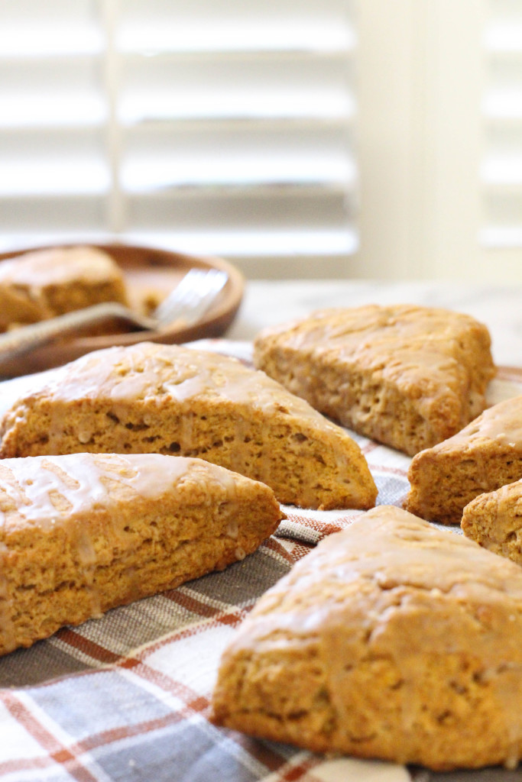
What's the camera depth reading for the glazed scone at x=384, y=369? Approximately 21.4 in.
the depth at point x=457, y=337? Approximately 22.1 in.
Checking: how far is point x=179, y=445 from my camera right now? Approximately 20.3 in.
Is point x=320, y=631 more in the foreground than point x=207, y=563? Yes.
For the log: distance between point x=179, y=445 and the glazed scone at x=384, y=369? Approximately 3.3 in.
